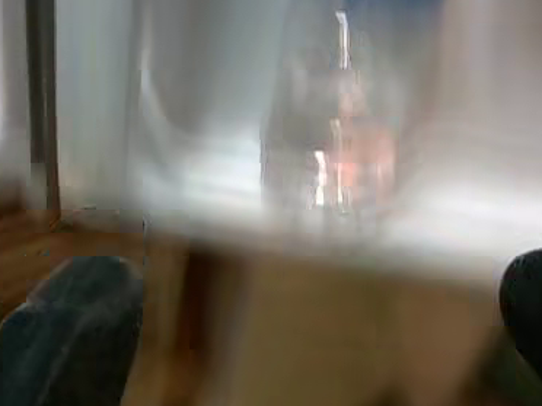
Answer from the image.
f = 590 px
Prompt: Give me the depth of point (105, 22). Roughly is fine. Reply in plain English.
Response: Looking through the camera, point (105, 22) is about 22 cm away.

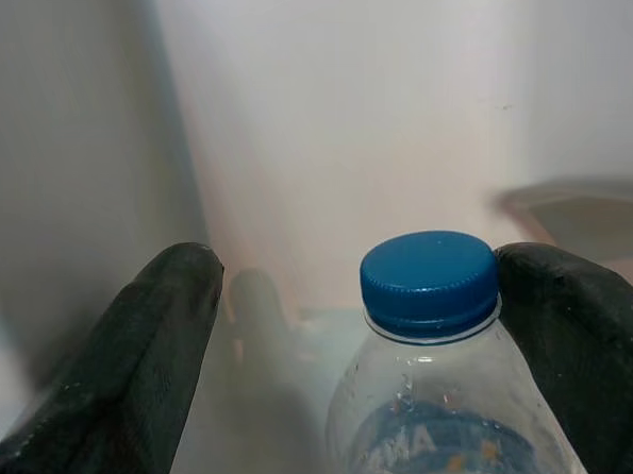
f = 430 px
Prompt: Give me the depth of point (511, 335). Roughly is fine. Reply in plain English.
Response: Looking through the camera, point (511, 335) is about 9 cm away.

